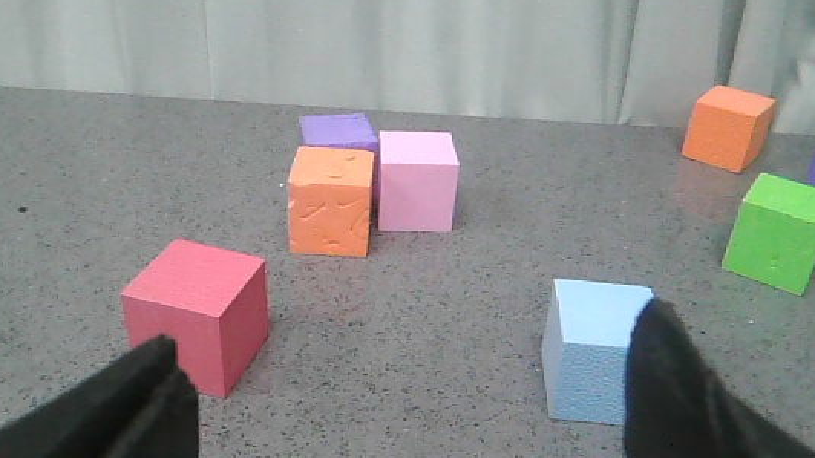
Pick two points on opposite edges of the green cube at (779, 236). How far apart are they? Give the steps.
Real size ≈ 8.1 cm
Edges: (764, 283), (797, 183)
Size in pixels = √((797 − 764)² + (283 − 183)²) = 105 px
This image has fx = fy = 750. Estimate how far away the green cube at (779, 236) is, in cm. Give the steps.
Depth = focal length × real size / size in pixels = 750 × 8.1 / 105 = 57.9 cm
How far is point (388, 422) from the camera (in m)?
0.430
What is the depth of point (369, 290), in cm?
53.7
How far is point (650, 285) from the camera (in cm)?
56.3
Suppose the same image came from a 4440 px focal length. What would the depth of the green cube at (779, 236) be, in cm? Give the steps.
Depth = focal length × real size / size in pixels = 4440 × 8.1 / 105 = 342.5 cm
